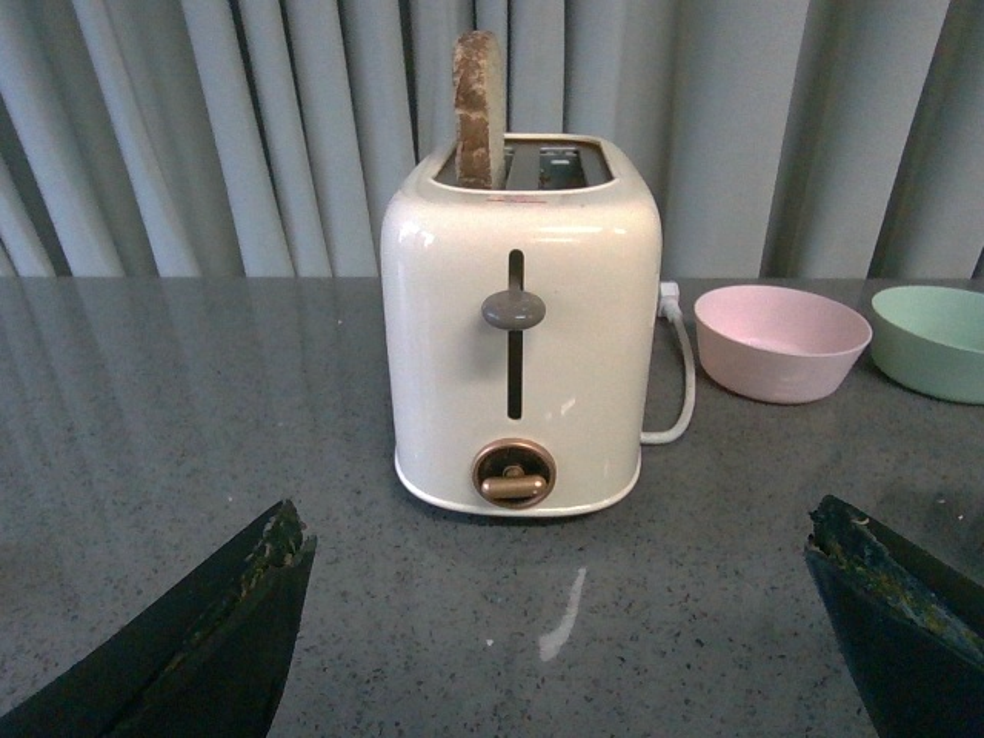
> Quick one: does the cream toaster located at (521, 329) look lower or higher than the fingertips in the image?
Higher.
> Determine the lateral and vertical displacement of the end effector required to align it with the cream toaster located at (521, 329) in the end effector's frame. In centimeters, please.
0.3 cm right / 3.1 cm down.
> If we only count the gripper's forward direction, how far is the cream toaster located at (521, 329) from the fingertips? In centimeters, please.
13.2 cm forward.
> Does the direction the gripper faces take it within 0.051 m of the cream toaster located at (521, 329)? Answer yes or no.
Yes.
